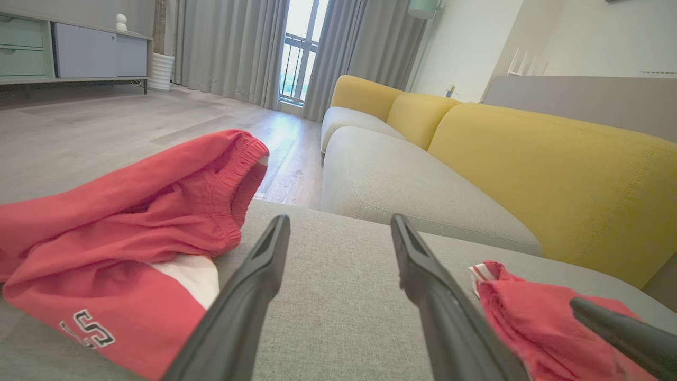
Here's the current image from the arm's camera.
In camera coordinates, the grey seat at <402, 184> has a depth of 69.0cm.
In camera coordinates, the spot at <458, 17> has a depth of 228.9cm.
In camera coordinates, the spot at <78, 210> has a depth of 17.5cm.
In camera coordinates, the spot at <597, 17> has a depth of 126.3cm.
